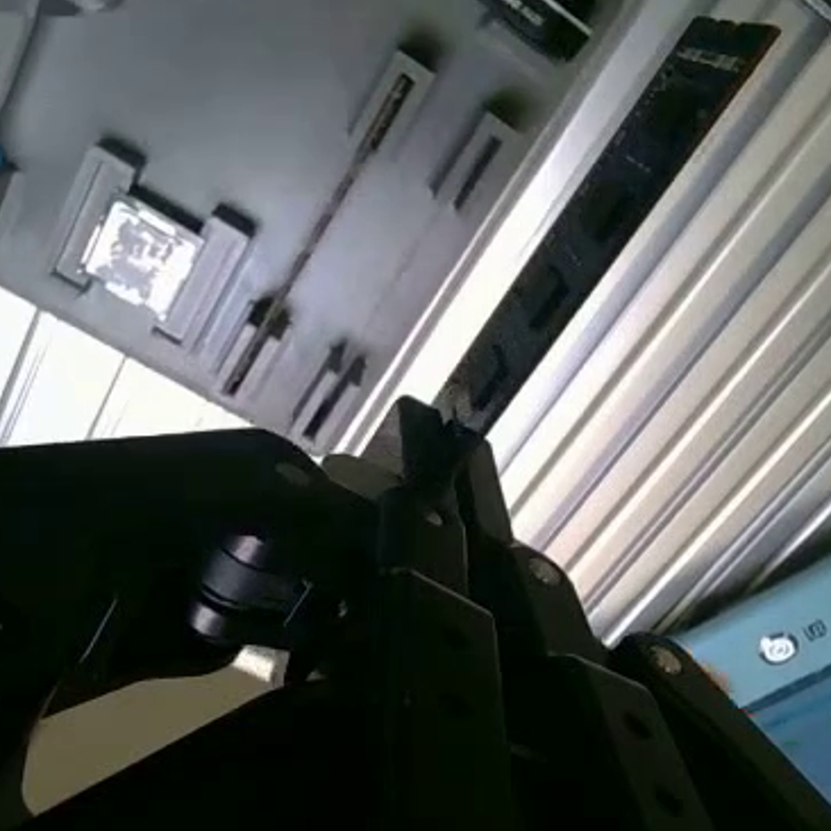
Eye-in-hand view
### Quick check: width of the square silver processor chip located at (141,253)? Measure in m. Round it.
0.04m

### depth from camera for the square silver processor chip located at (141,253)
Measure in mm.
337mm

